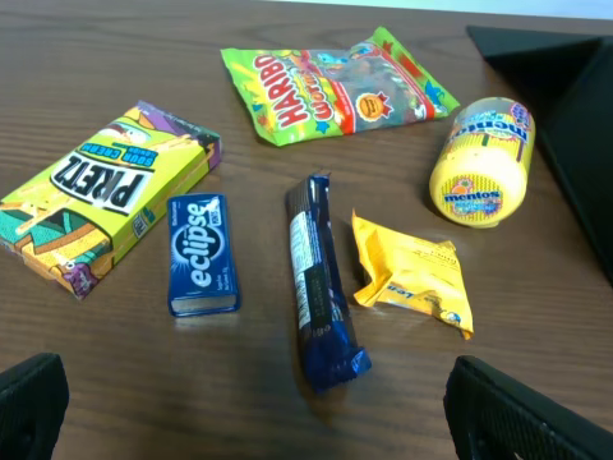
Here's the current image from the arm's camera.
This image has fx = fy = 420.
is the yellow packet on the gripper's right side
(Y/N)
Y
